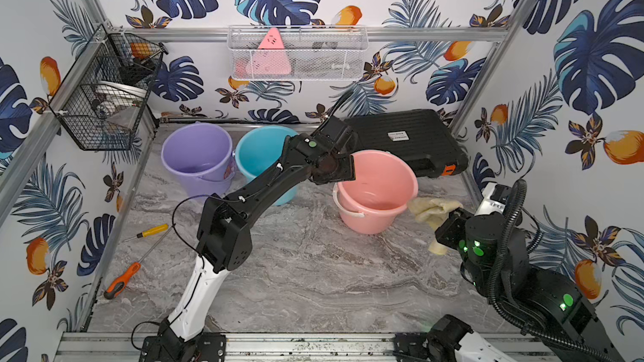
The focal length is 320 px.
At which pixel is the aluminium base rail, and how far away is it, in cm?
(78, 354), 77.4 cm
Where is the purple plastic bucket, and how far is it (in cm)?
(201, 155), 94.0 cm
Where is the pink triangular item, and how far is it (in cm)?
(270, 56), 93.7 cm
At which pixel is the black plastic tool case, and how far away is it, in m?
(440, 136), 1.115 m
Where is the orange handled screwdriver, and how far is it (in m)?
(117, 287), 0.836 m
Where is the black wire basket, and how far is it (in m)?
(100, 104), 0.853 m
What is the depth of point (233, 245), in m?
0.54
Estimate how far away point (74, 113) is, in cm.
76.7
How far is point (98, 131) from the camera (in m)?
0.84
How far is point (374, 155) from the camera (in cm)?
91.3
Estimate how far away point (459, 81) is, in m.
1.11
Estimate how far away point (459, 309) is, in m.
0.83
